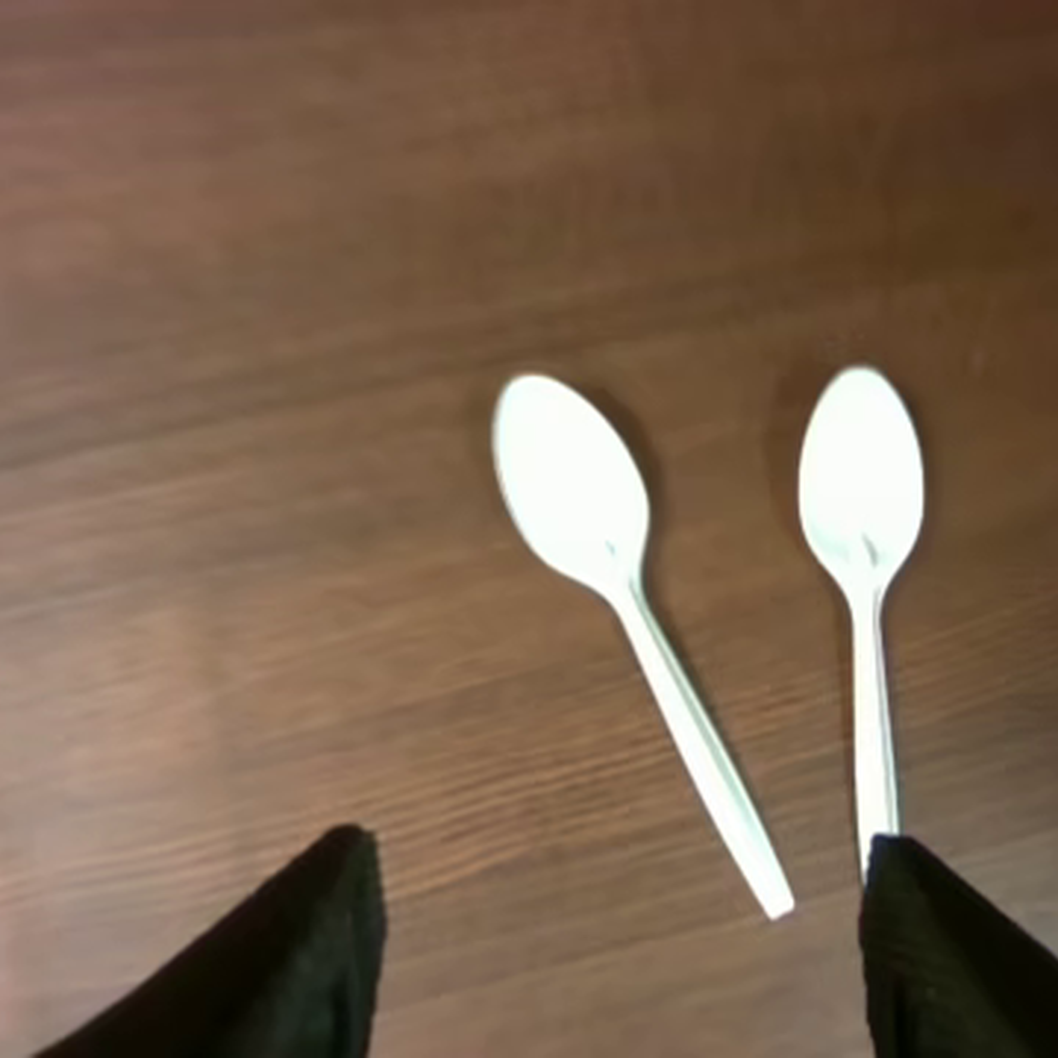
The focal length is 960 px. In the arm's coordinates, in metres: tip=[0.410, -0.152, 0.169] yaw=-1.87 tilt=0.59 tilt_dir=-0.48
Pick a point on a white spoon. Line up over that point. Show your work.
White spoon: pixel (565, 465)
Where the gripper would land: (548, 739)
Gap right in the picture ≈ 0.003 m
Gap up in the picture ≈ 0.077 m
Picture right, in the arm's axes = (cos(yaw), sin(yaw)) = (cos(-1.87), sin(-1.87)) = (-0.295, -0.956)
Picture up, in the arm's axes = (-sin(yaw), cos(yaw)) = (0.956, -0.295)
Move = gap right × picture right + gap up × picture up = 0.003 × (-0.295, -0.956) + 0.077 × (0.956, -0.295) = (0.073, -0.026) m
New position = tip + move = (0.410, -0.152) + (0.073, -0.026) = (0.483, -0.178) m
Distance to move = √(0.073² + (-0.026)²) = 0.077 m
Lined up already (within 0.02 m)? 0.077 ≥ 0.02, so no
